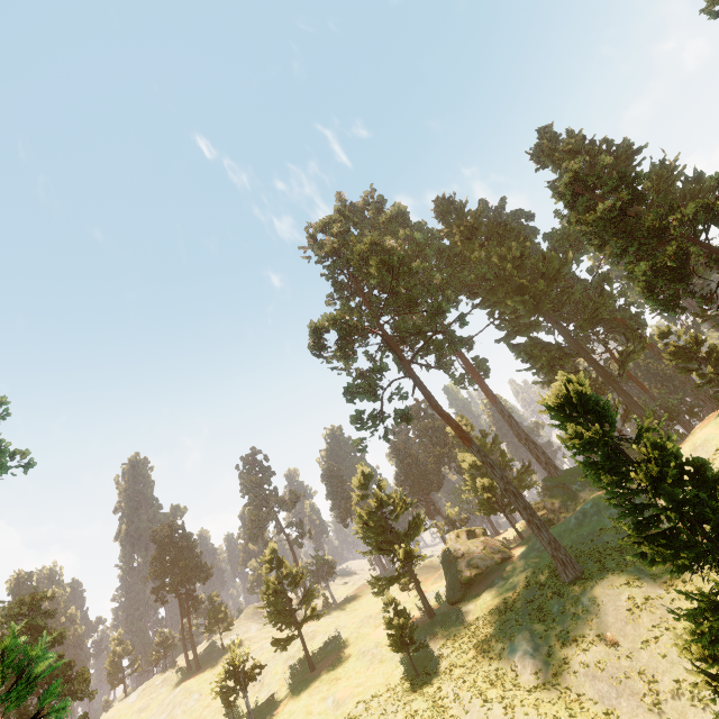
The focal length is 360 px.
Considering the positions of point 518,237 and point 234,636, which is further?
point 234,636

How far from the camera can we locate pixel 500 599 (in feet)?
105

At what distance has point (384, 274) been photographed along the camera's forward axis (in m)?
38.4

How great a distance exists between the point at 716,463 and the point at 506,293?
3079cm

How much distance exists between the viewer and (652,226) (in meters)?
22.3

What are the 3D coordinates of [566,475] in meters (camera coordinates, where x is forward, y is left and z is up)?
(43.19, -24.90, -13.97)

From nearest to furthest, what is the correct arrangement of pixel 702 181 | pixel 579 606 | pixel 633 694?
pixel 633 694 → pixel 579 606 → pixel 702 181

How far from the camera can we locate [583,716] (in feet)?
64.6

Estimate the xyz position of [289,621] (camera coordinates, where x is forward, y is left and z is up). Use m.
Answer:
(43.19, 8.44, -31.51)

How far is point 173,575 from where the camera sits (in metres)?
63.8

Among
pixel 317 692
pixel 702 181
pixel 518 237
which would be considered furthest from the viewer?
pixel 518 237

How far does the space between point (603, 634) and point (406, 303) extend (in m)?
32.0

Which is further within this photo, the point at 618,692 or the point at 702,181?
the point at 702,181

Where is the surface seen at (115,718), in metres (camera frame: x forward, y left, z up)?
(54.81, 37.26, -54.73)

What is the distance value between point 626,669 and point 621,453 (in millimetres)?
18032

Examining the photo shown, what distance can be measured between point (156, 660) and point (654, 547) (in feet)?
281

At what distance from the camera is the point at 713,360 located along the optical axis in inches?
1312

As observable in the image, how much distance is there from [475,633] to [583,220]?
33.9 metres

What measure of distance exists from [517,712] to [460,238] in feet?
177

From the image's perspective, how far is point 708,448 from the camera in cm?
2902

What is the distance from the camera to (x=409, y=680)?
29.4 meters

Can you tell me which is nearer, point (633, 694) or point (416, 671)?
point (633, 694)

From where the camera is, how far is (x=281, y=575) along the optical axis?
43469 millimetres
